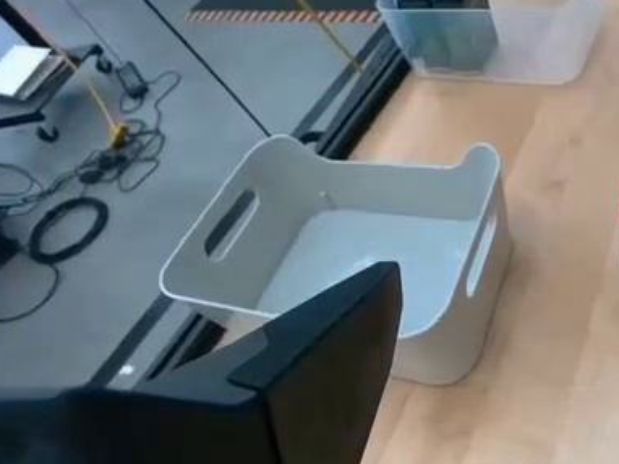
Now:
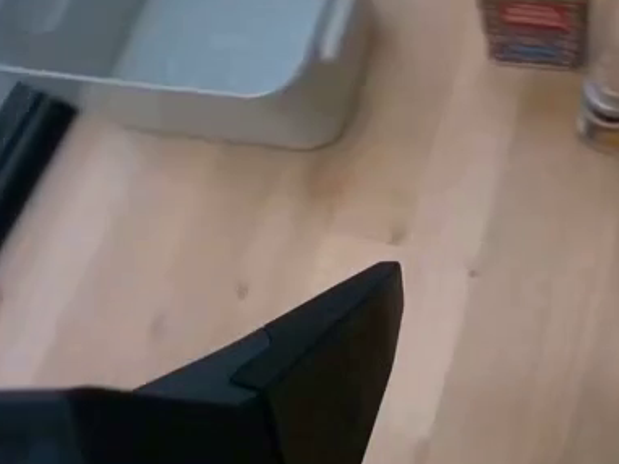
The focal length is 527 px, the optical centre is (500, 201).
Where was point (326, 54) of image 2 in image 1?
[471, 290]
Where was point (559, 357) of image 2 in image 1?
out of view
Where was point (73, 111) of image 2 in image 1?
[223, 329]
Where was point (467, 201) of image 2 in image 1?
[614, 461]
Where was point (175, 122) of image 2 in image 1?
hidden
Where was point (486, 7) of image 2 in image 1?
out of view
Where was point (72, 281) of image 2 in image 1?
out of view
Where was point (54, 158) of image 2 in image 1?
hidden
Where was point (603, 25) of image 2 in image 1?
out of view
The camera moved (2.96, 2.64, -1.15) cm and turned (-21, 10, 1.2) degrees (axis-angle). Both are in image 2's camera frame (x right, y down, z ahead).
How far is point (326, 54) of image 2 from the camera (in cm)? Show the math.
Match in image 1: (471, 290)
Lens distortion: small
With the camera's turn undone = (471, 290) rotated by (21, -10, -1.2) degrees = (375, 96)
Shift in x = 375 - 326 = 49 px
Pixels from centre = 375 - 500 = -125 px
Depth = (focal length * move right - pixels from centre * move ahead) / shift = (527 * 2.96 - (-125) * (-1.15)) / 49 = (1559.92 - 143.75) / 49 = 1416.17 / 49 = 28.9 cm
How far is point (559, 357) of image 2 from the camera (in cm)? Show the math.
Match in image 1: out of view, so can't triangulate
Depth by eye ≈ 28.6 cm
